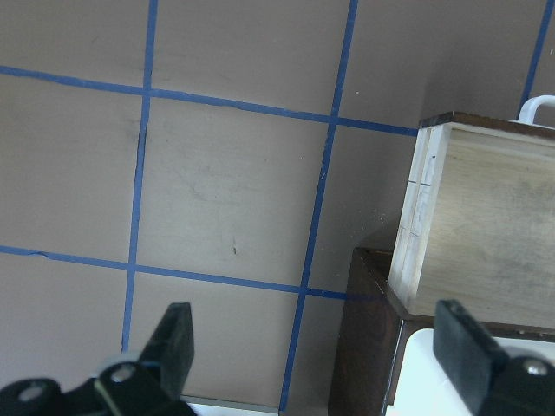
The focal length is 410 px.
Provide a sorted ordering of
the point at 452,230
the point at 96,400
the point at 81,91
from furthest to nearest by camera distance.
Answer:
the point at 81,91 > the point at 452,230 > the point at 96,400

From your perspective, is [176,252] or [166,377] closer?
[166,377]

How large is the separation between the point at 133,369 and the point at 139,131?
18.36 inches

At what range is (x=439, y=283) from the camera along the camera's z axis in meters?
0.433

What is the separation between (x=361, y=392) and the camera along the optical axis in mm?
437

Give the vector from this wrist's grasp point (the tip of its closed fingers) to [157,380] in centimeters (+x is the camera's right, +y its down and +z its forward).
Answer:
(-4.5, 0.8, -5.2)

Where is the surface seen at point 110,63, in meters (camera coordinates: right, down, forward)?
(-0.216, -0.178, 0.503)

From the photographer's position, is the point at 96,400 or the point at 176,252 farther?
the point at 176,252

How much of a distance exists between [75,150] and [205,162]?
168 millimetres

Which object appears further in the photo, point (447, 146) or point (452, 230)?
point (452, 230)

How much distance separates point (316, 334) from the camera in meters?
0.580

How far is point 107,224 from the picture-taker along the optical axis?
543 millimetres

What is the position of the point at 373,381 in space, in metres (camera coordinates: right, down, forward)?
(0.088, 0.173, 0.400)

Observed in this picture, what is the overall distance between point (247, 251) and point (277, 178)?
0.354 feet

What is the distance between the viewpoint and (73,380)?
0.589 metres

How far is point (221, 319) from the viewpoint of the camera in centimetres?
57.3

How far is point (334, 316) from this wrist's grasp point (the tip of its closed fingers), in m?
0.436

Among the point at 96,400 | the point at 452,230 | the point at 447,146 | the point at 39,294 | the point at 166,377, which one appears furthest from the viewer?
the point at 39,294

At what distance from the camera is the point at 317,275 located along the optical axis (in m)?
0.562

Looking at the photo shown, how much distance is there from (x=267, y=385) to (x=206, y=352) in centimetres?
10.2

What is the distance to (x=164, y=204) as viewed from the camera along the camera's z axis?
539 millimetres

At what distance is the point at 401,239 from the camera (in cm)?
42.4

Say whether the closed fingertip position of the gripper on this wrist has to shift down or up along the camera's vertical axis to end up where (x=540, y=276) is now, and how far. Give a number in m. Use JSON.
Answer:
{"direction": "down", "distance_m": 0.037}

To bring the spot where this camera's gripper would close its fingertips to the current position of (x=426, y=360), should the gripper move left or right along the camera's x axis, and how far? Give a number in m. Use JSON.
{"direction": "right", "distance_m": 0.110}

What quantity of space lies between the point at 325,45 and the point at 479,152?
226 millimetres

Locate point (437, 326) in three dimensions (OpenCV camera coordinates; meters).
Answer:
(0.053, 0.041, 0.140)

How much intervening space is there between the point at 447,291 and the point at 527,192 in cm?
13.3
